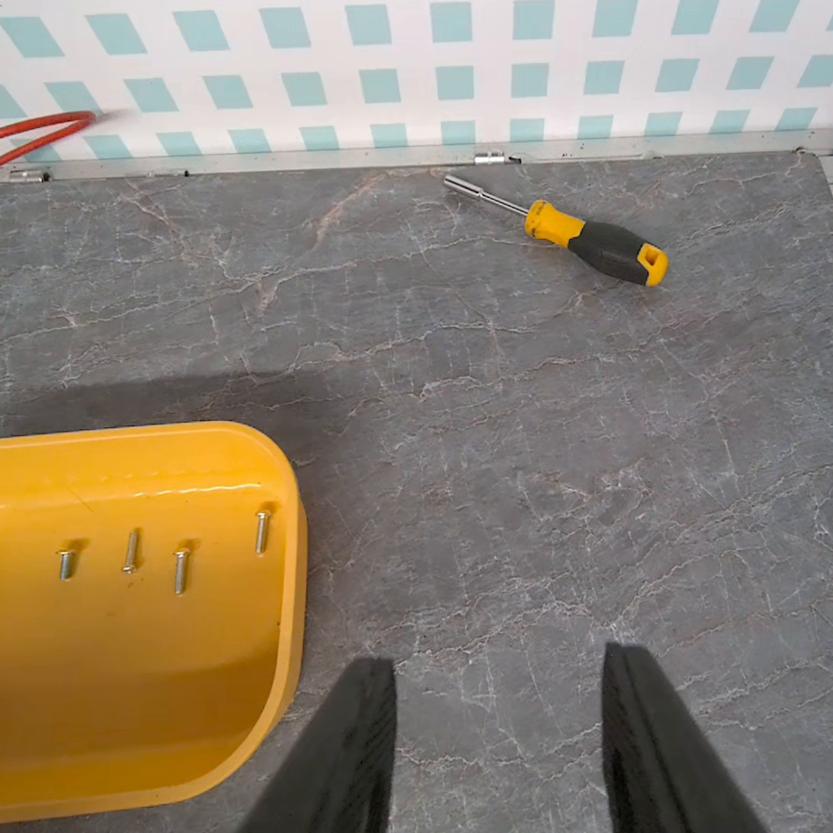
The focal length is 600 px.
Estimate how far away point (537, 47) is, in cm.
48.1
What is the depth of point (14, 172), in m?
0.499
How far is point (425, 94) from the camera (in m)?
0.510
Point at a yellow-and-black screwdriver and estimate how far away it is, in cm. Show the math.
Location: (610, 247)
Opposite edges: (443, 177), (666, 272)
Span in the image = √((666 - 443)² + (272 - 177)²) = 242 px
Actual span ≈ 19.3 cm
Distance = focal length × actual span / span in the image = 600 × 19.3 / 242 = 47.9 cm
